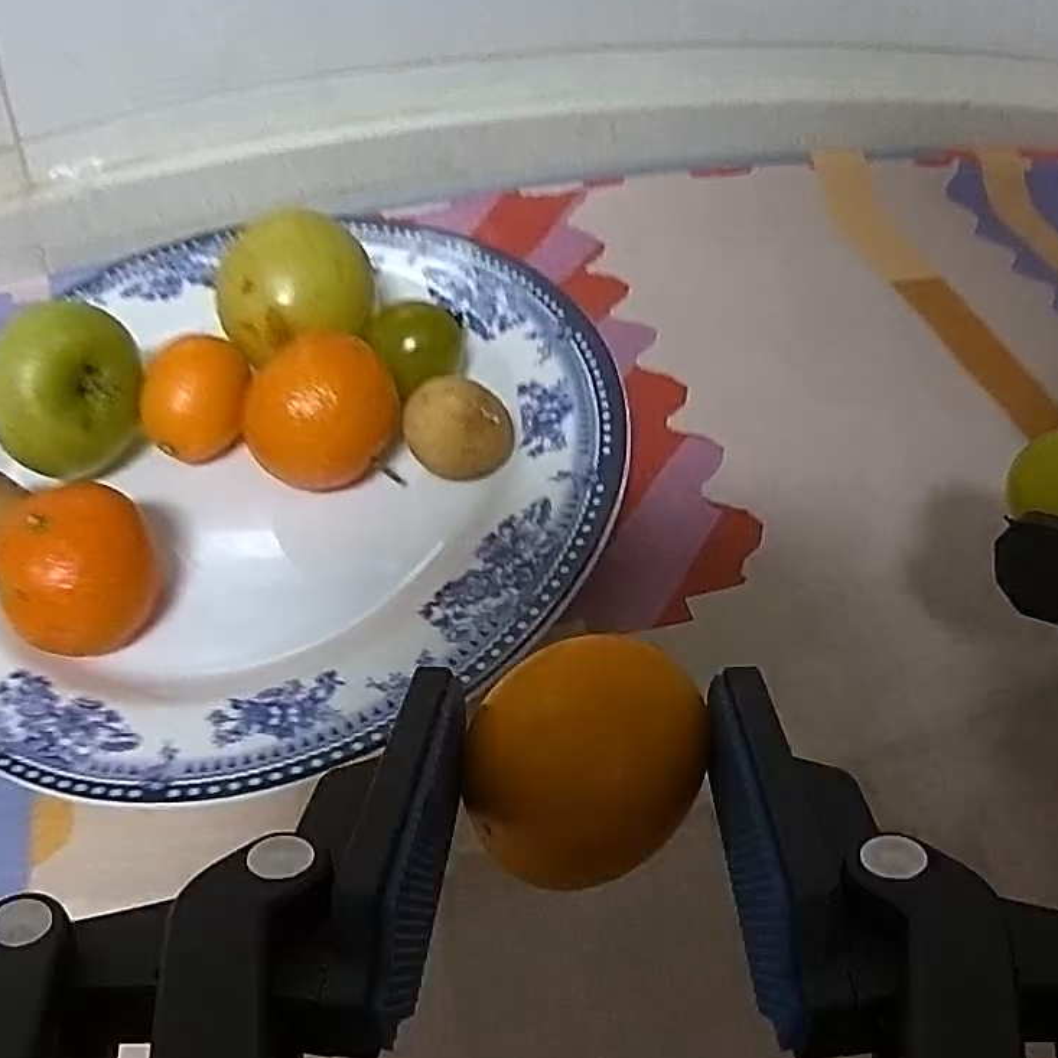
Swinging the camera to the right, is the green apple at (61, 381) lost from view later or earlier than the middle of the current shot?
Answer: earlier
Does moving the green apple to the image centre require decreasing its x-coordinate?
Answer: no
If you spun the picture half a turn, which of the orange at (582, 765) or the green apple would sit lower in the frame?
Answer: the green apple
